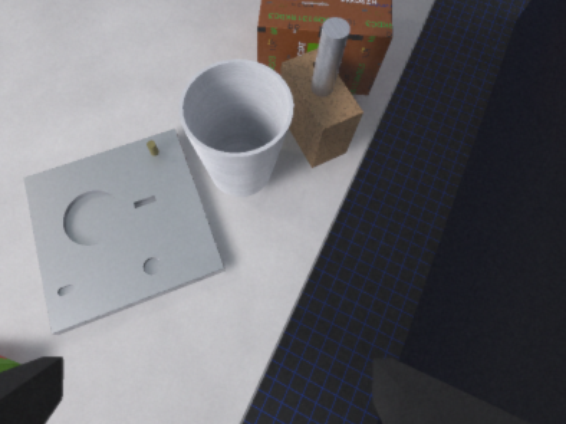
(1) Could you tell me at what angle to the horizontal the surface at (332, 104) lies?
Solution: 1 deg.
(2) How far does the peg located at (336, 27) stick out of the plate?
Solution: 6.9 cm.
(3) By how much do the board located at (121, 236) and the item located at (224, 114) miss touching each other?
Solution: 1.6 cm.
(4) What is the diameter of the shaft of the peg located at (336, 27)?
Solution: 1.9 cm.
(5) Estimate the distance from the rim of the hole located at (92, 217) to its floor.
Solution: 0.6 cm.
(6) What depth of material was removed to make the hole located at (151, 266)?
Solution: 0.5 cm.
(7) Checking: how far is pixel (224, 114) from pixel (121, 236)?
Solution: 13.9 cm.
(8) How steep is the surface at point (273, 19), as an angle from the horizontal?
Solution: 2 deg.
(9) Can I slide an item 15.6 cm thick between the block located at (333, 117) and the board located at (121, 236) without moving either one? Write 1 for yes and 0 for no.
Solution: 0
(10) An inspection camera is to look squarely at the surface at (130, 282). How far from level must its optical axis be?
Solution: 90 deg.
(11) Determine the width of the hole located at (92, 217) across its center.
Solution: 5.1 cm.
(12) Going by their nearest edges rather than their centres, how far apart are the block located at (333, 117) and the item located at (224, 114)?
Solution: 2.4 cm.
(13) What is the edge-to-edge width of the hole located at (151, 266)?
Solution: 1.5 cm.
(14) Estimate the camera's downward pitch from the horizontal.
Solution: 71 deg.
